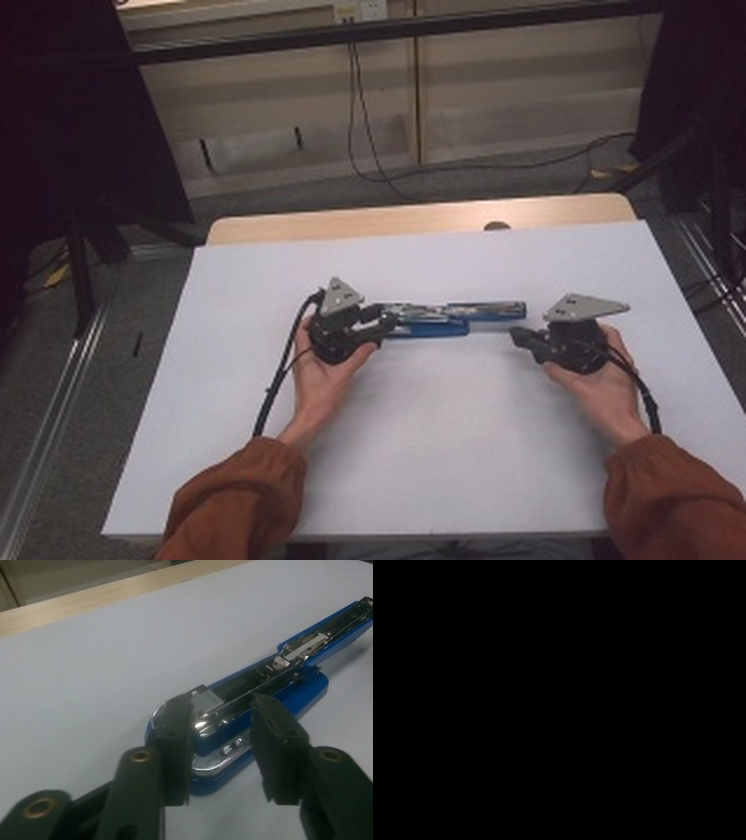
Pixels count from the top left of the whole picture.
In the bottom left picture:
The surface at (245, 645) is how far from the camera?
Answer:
Around 22.6 cm
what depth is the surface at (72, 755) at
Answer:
Around 14.8 cm
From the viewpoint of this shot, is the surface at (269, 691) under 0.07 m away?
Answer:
No
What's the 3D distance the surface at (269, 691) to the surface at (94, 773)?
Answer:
Around 11.2 cm
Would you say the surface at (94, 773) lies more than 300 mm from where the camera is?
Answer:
No
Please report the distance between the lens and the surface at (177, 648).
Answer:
Around 22.1 cm
